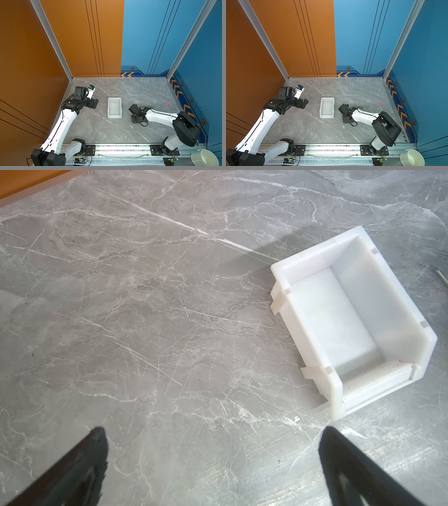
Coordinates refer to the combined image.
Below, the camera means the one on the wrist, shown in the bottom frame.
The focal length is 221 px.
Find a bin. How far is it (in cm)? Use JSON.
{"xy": [360, 280], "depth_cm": 28.7}
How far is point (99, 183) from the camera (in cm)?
40.6
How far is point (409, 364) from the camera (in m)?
0.25
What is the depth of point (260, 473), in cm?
27.2
